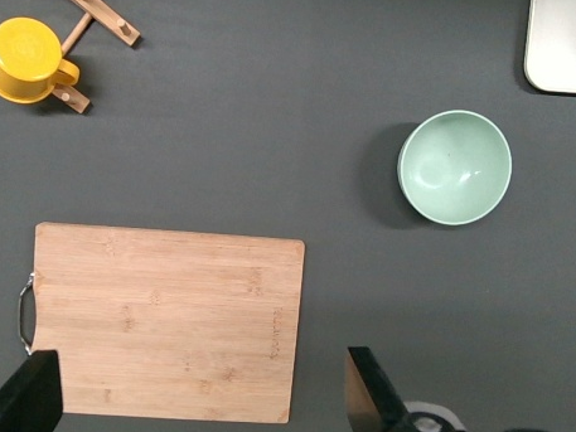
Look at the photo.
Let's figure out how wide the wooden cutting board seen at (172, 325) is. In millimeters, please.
Approx. 328 millimeters
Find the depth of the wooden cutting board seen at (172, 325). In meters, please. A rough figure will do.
Approx. 0.61 meters
